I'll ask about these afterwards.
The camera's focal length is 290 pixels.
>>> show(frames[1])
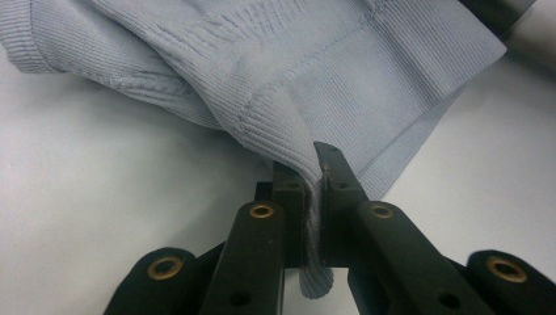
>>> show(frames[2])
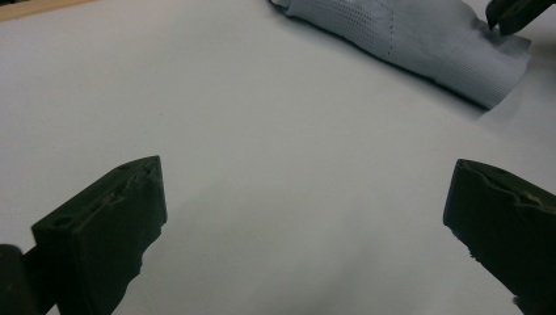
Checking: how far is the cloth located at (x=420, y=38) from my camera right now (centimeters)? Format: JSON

{"answer_cm": 25.7}

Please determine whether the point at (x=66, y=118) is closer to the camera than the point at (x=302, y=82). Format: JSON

{"answer": true}

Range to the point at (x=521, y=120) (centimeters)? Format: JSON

{"answer_cm": 24.3}

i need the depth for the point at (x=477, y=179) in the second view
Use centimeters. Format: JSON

{"answer_cm": 7.4}

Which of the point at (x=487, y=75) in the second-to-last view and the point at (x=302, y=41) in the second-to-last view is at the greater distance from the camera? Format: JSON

{"answer": "point at (x=487, y=75) in the second-to-last view"}

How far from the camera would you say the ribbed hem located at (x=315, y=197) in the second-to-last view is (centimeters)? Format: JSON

{"answer_cm": 8.8}

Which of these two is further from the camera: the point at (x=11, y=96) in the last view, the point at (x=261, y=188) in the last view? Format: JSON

{"answer": "point at (x=11, y=96) in the last view"}

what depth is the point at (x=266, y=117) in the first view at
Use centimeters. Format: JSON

{"answer_cm": 9.3}

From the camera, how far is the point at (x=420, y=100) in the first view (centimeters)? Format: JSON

{"answer_cm": 15.3}

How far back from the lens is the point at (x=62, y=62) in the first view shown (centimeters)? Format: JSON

{"answer_cm": 9.6}

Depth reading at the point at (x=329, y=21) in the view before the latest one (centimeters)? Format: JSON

{"answer_cm": 15.3}

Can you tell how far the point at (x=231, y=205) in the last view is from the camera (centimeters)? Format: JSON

{"answer_cm": 17.1}

